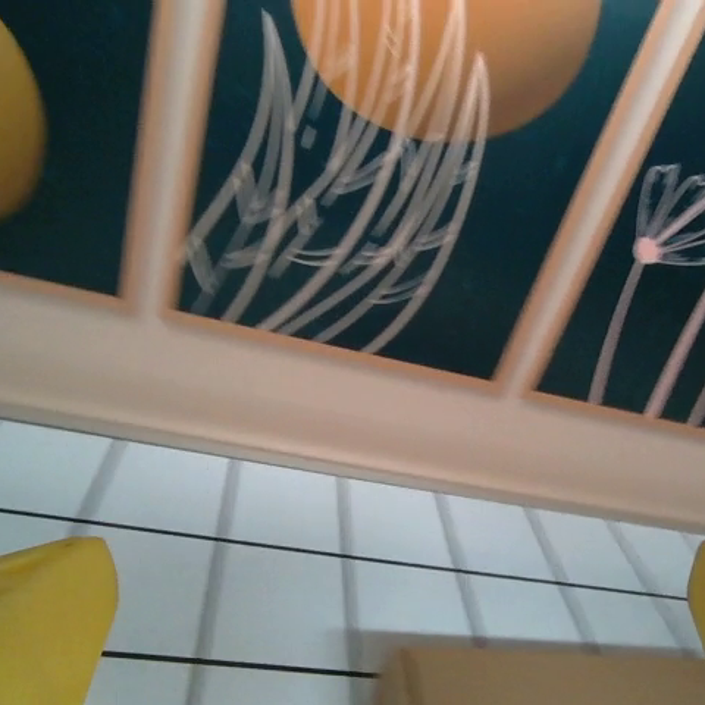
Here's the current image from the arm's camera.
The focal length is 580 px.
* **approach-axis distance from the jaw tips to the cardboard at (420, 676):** 15.0cm.
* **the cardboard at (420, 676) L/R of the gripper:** Right.
